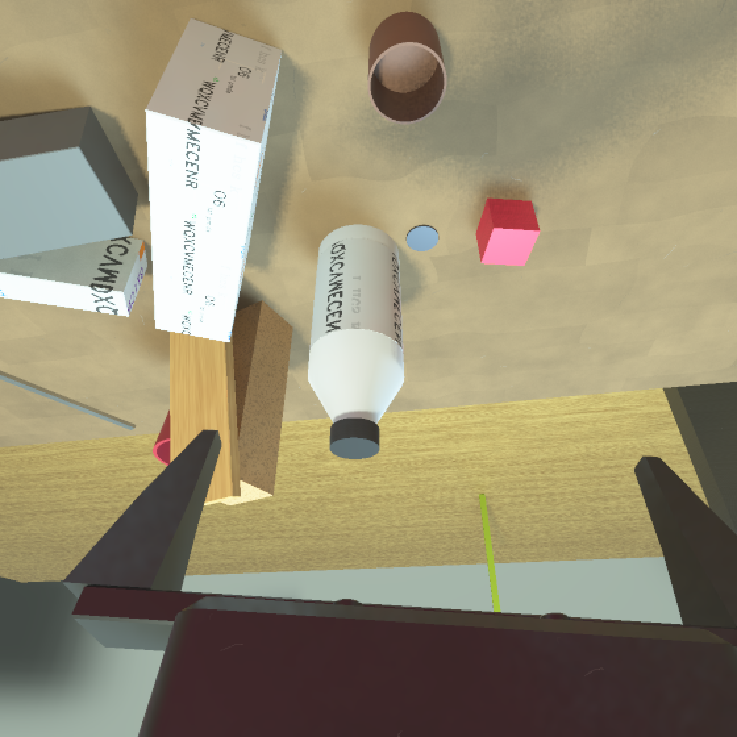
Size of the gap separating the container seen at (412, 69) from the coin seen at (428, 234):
97 millimeters
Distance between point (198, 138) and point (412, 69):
128 millimeters
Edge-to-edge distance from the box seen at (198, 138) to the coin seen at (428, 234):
110 millimeters
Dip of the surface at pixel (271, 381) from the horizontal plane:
90°
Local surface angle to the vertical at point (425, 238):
90°
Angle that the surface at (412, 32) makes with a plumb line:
1°
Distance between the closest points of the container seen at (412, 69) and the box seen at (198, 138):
46 millimeters
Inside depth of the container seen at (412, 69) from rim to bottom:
29 millimeters
